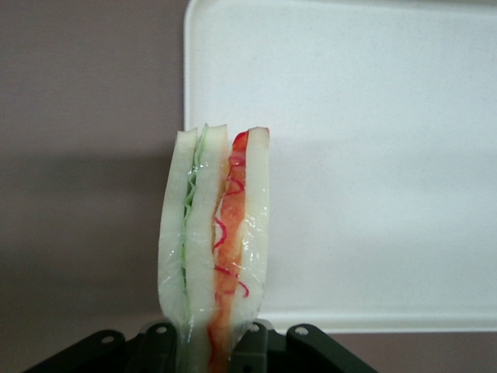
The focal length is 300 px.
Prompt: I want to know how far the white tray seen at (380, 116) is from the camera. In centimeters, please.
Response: ~22.9 centimeters

